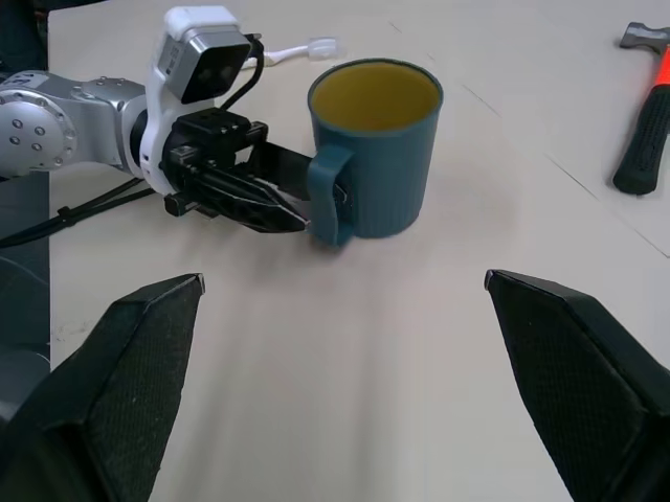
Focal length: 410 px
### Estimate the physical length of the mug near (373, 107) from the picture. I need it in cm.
11.3 cm

